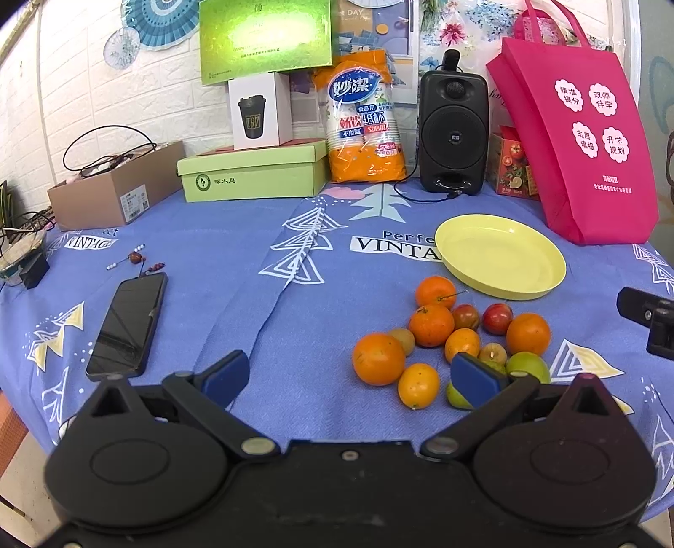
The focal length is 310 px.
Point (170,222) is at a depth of 50.7 cm.
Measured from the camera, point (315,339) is 28.6 cm away.
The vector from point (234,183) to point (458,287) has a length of 44.3 cm.
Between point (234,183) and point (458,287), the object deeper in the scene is point (234,183).
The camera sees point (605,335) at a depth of 25.1 cm.
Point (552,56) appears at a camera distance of 40.4 cm.
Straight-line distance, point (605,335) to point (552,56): 54.1 cm.
